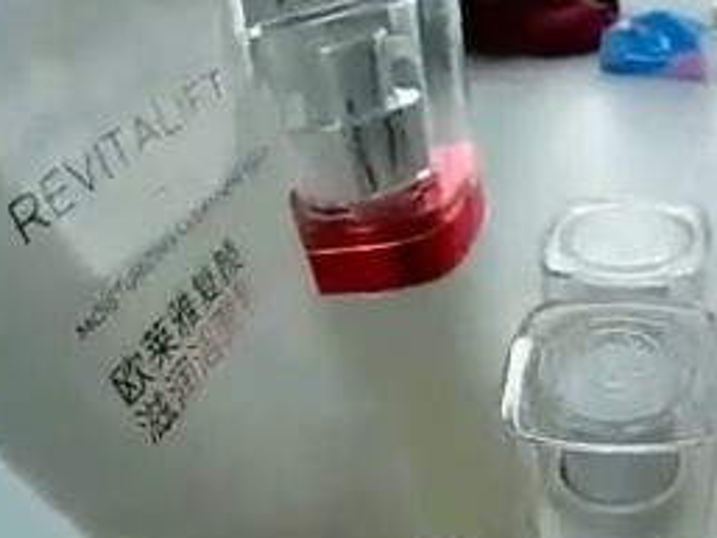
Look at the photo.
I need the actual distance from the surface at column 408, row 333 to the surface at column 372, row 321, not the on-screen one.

0.7 centimetres

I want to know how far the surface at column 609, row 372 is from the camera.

7.1 centimetres

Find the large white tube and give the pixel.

column 112, row 252

